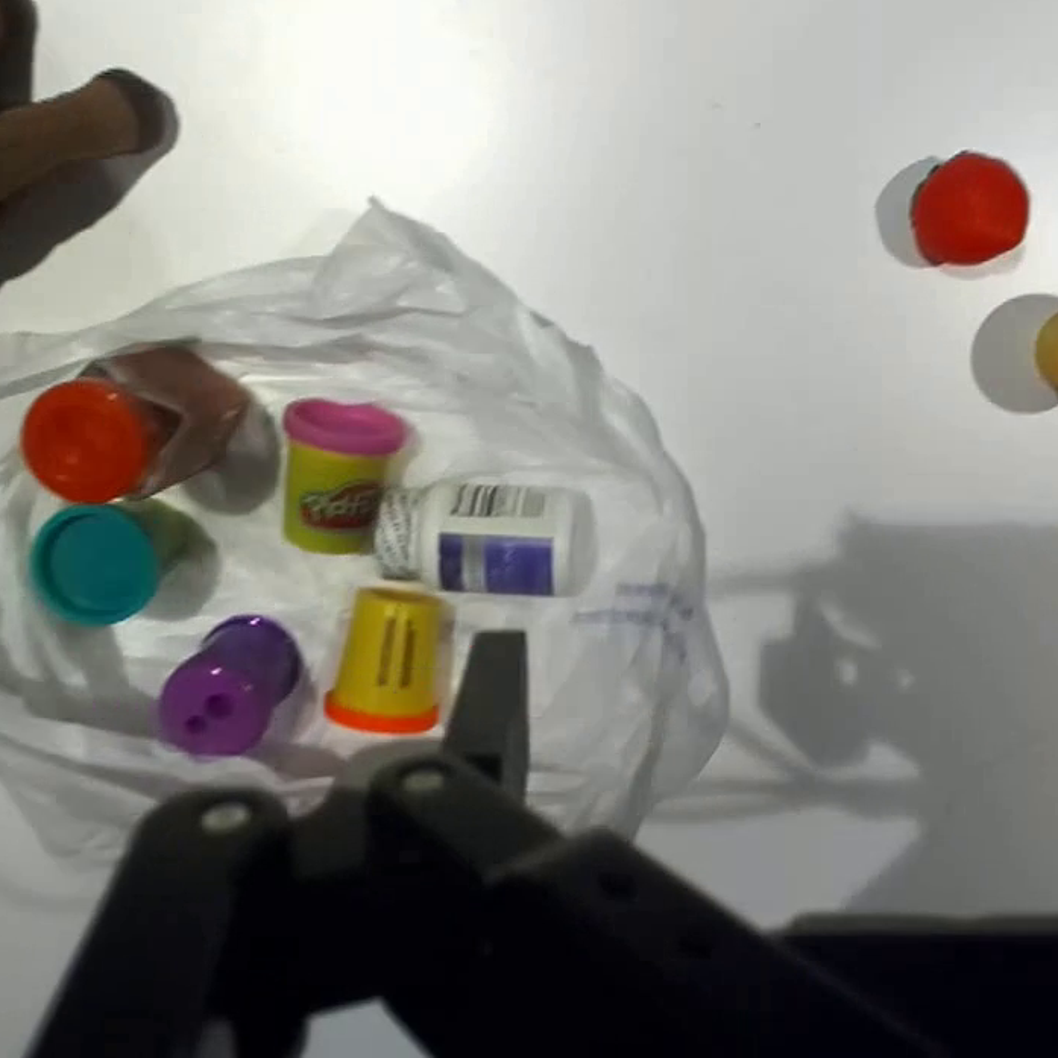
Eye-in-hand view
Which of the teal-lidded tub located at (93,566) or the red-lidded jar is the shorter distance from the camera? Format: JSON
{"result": "red-lidded jar"}
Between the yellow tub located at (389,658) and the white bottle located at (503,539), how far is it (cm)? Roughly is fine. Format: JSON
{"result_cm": 8}
